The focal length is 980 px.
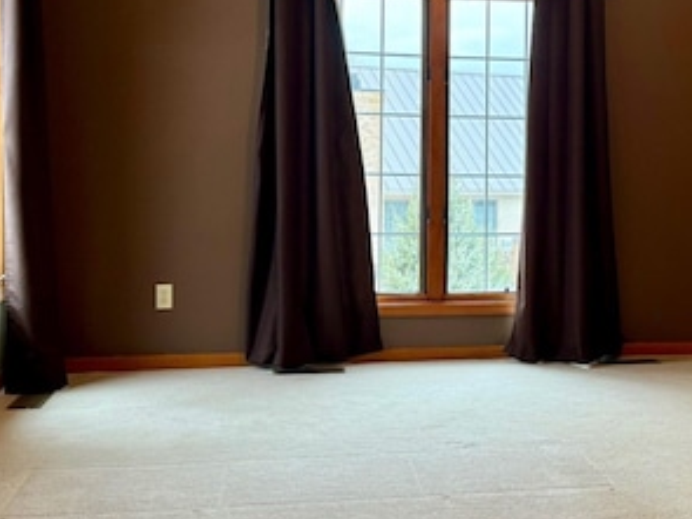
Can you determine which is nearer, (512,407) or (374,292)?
(512,407)

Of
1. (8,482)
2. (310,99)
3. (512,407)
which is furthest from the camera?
(310,99)

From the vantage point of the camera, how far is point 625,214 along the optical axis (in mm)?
4627

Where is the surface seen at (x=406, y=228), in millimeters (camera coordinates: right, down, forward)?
(297, -149, 4690)

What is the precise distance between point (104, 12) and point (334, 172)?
1.23m

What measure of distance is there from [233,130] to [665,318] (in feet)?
7.43

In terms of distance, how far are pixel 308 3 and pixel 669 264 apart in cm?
214

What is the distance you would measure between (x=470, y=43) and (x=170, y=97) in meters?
1.42

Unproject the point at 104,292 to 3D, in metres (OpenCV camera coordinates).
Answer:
(-1.05, 0.14, 4.53)

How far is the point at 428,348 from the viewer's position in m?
4.67

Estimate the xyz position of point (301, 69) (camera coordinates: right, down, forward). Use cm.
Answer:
(-19, -85, 438)

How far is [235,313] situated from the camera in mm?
4579

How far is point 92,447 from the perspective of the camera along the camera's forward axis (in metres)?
3.37

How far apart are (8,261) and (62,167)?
58cm

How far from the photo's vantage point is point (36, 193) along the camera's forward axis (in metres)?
4.04

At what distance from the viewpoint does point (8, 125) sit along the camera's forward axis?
3.95 metres

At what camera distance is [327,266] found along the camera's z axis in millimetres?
4459

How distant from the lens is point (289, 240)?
4.35 metres

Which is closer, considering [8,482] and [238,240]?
[8,482]

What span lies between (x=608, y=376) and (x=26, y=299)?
2.44m

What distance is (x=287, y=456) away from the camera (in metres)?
3.21

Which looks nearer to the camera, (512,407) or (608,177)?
(512,407)

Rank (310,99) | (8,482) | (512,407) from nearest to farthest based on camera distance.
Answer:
(8,482), (512,407), (310,99)
